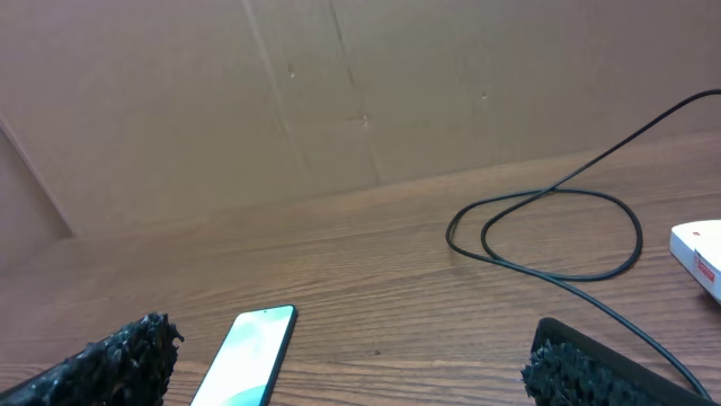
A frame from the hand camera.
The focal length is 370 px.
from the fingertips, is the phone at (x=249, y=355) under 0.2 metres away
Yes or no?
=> No
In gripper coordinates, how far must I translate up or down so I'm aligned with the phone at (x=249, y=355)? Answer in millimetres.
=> 214 millimetres down
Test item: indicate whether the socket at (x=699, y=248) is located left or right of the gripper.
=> Right
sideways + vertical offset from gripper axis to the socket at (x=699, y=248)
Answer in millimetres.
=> 275 millimetres right, 85 millimetres down
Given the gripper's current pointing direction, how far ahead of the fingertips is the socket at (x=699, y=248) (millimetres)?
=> 181 millimetres
